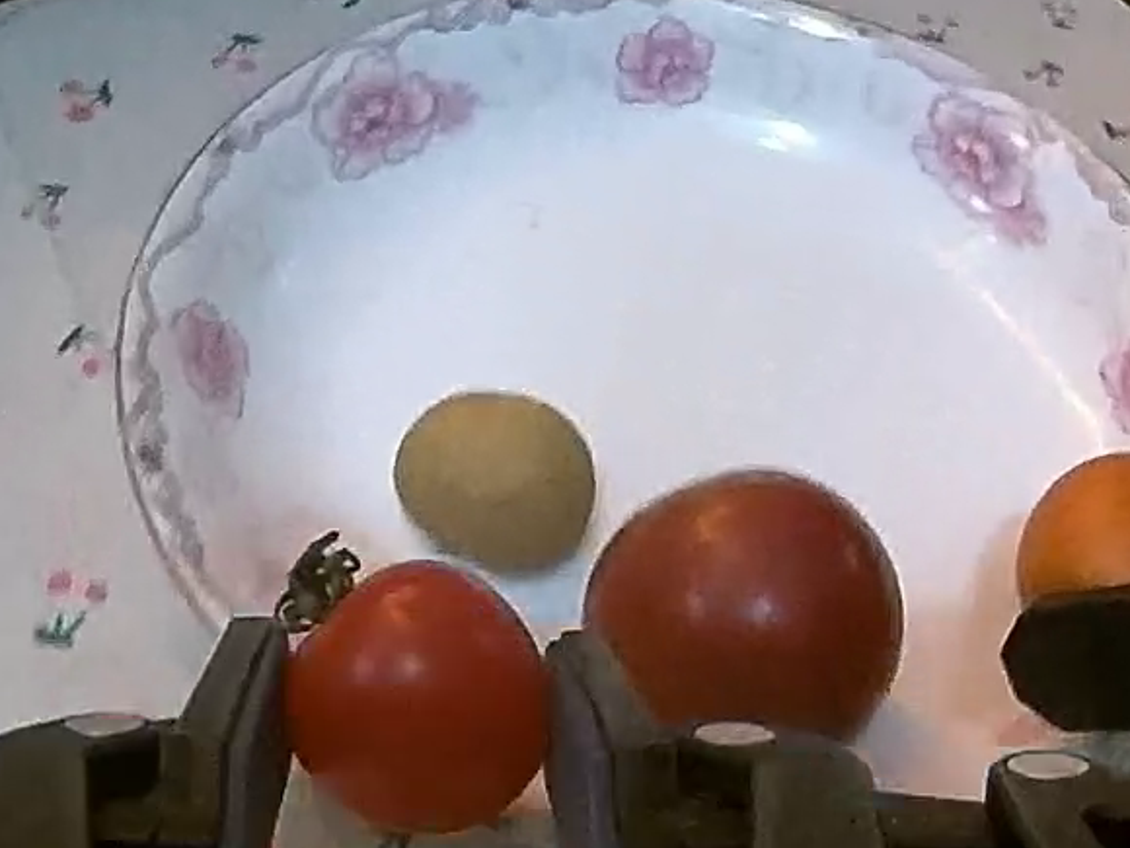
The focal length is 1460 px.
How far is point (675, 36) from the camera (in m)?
0.283
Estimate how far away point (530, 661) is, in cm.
14.0
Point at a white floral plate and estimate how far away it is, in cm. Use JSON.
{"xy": [747, 231], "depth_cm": 27.2}
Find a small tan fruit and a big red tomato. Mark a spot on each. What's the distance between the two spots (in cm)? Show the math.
Small tan fruit: pixel (497, 478), depth ≈ 20.9 cm
Big red tomato: pixel (421, 679), depth ≈ 13.5 cm
Offset in the image plane ≈ 1.6 cm
Depth offset = 20.9 - 13.5 = 7.4 cm
Total distance = sqrt(offset in the image plane^2 + depth offset^2) = sqrt(1.6^2 + 7.4^2) = 7.6 cm
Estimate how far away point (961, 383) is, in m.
0.248
